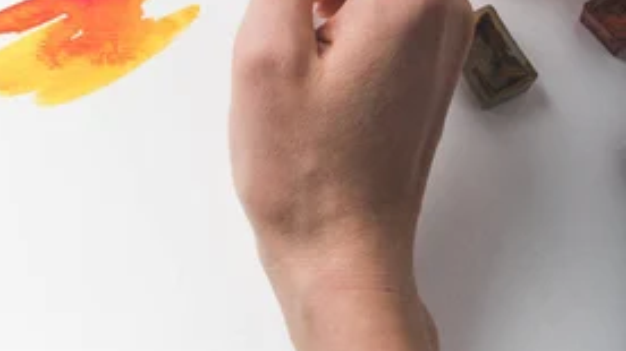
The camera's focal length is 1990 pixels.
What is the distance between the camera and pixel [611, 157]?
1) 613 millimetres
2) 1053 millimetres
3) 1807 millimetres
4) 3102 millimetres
1)
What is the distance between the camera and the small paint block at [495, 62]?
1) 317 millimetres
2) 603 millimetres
2)
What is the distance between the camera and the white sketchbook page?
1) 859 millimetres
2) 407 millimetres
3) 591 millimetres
3)
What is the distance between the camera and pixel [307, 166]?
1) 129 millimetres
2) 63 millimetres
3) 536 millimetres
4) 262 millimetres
3)
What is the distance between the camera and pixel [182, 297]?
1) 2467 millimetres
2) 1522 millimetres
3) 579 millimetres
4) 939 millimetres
3)
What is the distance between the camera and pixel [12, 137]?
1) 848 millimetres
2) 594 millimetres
2)
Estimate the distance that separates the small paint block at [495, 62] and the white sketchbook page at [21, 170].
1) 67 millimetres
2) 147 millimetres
2)
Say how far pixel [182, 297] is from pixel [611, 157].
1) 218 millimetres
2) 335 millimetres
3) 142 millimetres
3)
